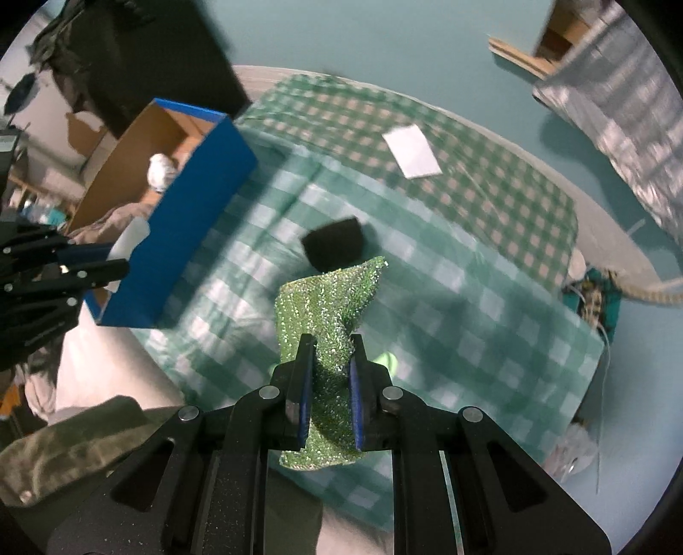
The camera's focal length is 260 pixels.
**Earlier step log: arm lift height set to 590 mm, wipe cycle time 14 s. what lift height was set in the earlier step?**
590 mm

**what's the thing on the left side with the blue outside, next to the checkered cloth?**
It's an open cardboard box with a blue exterior.

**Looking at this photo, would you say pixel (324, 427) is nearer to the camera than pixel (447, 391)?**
Yes.

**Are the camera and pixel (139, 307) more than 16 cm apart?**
Yes.

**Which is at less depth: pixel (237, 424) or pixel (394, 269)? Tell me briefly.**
Pixel (237, 424).

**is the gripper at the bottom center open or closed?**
It's partly closed, with the fingers pinching something between them.

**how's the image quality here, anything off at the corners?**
A bit soft, with dark rounded corners

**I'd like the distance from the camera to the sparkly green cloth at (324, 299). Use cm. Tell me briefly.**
About 11.6 cm.

